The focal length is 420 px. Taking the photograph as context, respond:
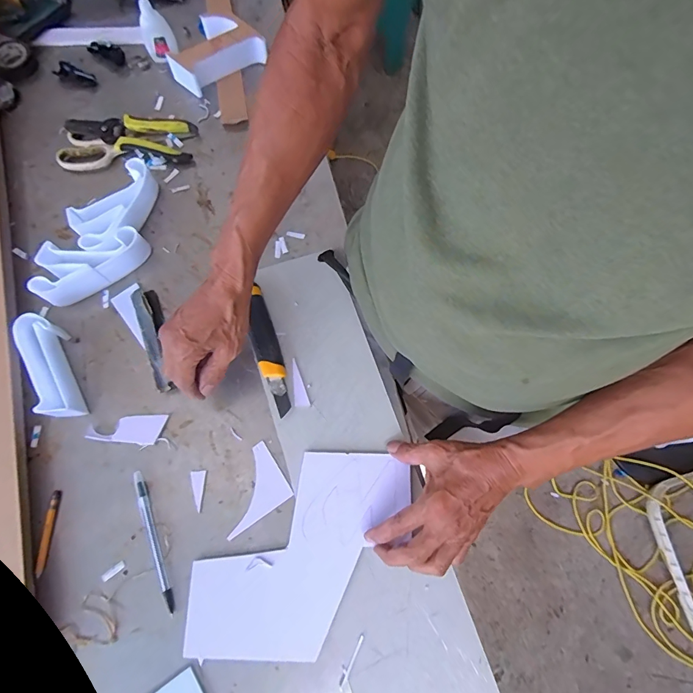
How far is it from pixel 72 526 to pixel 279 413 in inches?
10.01

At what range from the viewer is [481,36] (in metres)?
0.192

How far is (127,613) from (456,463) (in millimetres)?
376

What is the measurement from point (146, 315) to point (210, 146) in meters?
0.273

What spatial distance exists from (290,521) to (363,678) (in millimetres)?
166

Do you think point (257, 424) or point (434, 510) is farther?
point (257, 424)

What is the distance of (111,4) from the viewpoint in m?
0.678

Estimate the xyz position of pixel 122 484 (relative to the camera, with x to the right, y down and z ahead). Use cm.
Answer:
(-25.4, 15.7, 47.2)

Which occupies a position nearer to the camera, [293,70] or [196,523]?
[293,70]

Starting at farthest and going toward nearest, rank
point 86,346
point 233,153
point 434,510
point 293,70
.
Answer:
point 233,153 → point 86,346 → point 434,510 → point 293,70

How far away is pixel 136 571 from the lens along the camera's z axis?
445mm

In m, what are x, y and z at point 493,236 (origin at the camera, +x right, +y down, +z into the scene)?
(0.096, -0.072, 0.273)

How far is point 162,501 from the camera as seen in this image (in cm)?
46.7

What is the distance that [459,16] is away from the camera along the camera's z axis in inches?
7.62

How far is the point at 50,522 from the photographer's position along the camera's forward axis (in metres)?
0.454

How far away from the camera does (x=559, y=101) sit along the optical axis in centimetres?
18.4

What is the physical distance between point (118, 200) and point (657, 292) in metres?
0.575

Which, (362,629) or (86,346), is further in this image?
(86,346)

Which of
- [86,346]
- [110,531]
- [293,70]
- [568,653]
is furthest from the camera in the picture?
[568,653]

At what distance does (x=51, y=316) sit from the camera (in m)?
0.530

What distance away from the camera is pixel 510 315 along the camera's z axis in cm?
28.2

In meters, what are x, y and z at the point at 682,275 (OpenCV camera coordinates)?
(0.169, -0.036, 0.208)

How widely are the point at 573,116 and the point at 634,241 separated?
0.070 meters
